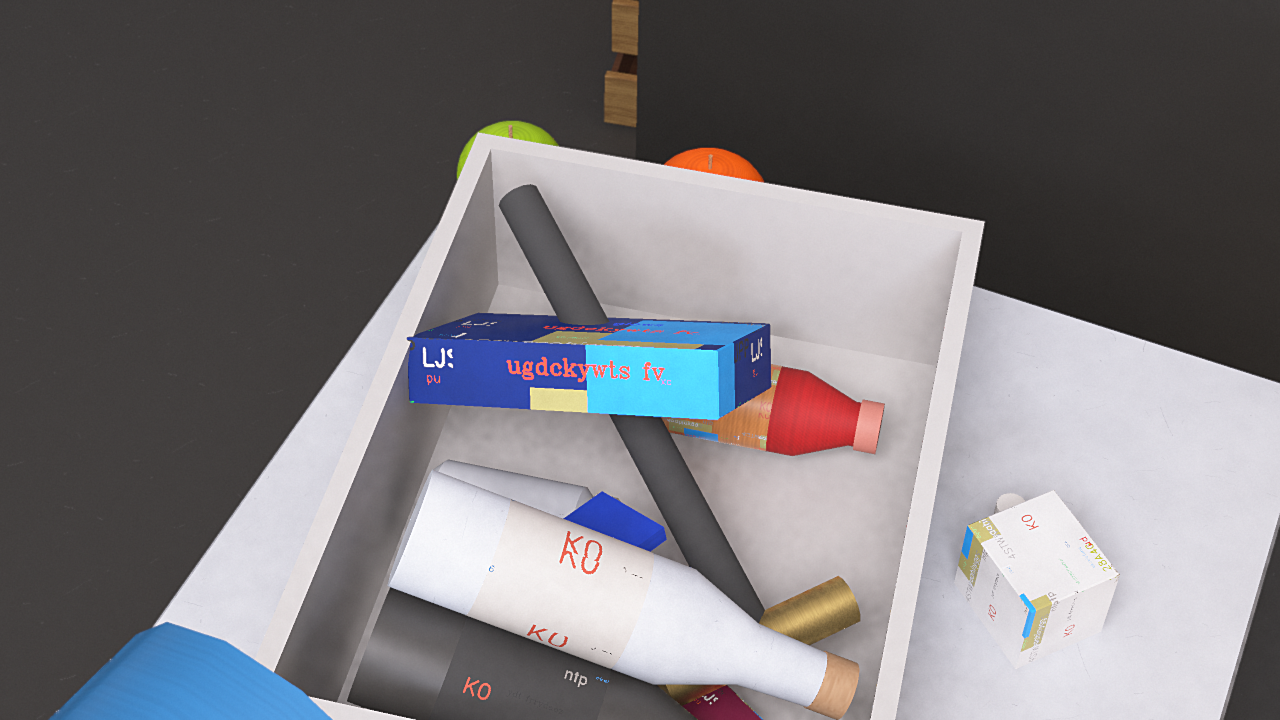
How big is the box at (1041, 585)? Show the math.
True span ≈ 8.5 cm
Opposite edges: (991, 515), (1080, 640)
Span in the image = √((1080 − 991)² + (640 − 515)²) = 153 px
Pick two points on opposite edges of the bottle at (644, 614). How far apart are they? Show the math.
True span ≈ 23.3 cm
Opposite edges: (407, 526), (853, 693)
Span in the image = √((853 − 407)² + (693 − 526)²) = 476 px
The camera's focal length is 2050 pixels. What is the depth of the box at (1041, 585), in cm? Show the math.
Distance = focal length × true span ÷ span in the image = 2050 × 8.5 ÷ 153 = 113.9 cm
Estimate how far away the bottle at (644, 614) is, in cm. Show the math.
Distance = focal length × true span ÷ span in the image = 2050 × 23.3 ÷ 476 = 100.3 cm
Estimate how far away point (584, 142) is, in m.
2.733
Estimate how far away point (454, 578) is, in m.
0.967
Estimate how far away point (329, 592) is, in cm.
103.8
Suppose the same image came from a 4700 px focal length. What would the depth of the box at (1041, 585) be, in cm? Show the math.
Distance = focal length × true span ÷ span in the image = 4700 × 8.5 ÷ 153 = 261.1 cm
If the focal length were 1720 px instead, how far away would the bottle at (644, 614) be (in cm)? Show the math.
Distance = focal length × true span ÷ span in the image = 1720 × 23.3 ÷ 476 = 84.2 cm
